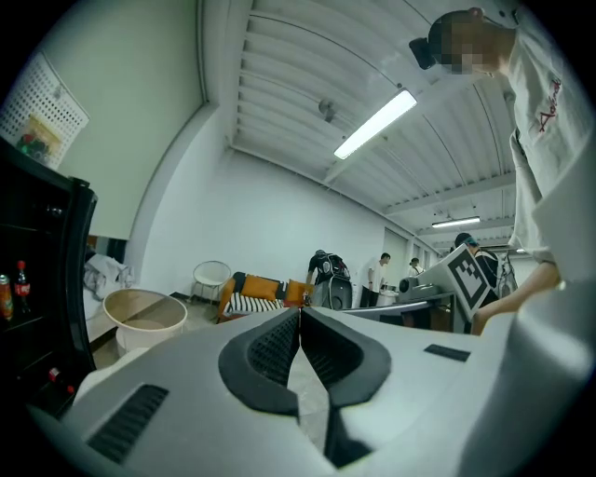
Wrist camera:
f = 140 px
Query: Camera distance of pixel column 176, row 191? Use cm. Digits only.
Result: 122.8
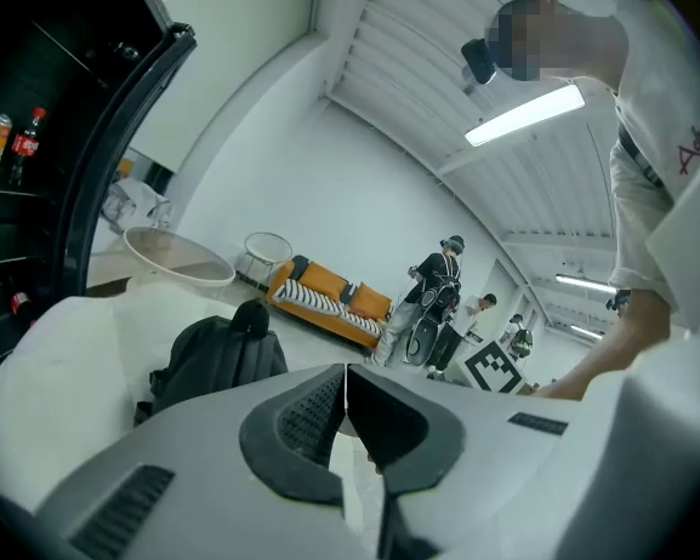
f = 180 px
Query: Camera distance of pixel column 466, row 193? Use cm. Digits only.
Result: 253.8
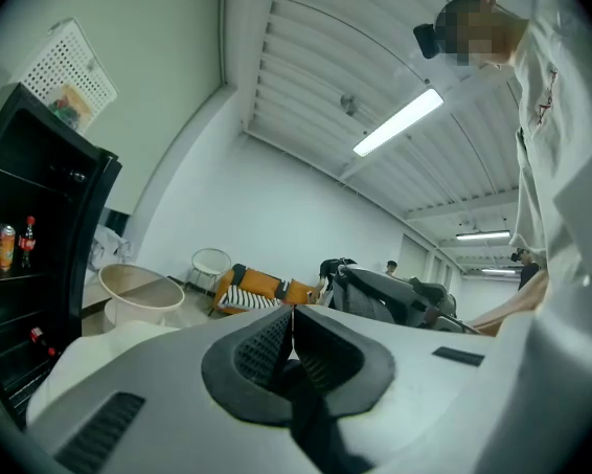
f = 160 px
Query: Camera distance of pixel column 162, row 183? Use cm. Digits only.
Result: 116.4
